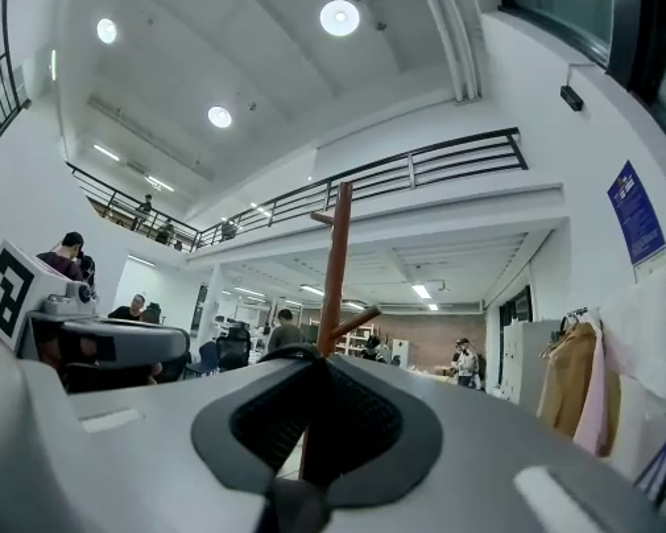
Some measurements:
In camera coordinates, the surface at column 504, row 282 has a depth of 129 inches.
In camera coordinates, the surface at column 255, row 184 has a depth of 209 inches.
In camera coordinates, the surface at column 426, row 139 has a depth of 95 inches.
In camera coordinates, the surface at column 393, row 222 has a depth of 80 inches.
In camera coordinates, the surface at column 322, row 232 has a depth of 100 inches.
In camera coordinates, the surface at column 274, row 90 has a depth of 137 inches.
